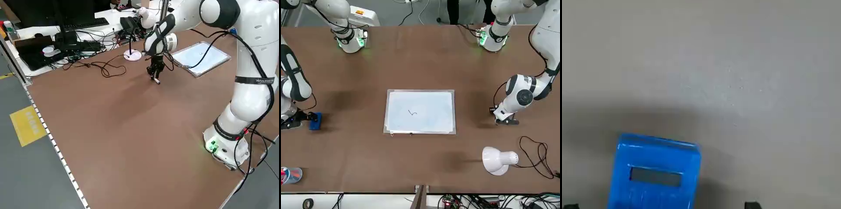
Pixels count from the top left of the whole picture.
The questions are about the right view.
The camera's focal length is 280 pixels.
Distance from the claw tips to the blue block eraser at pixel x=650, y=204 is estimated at 1.5 cm.
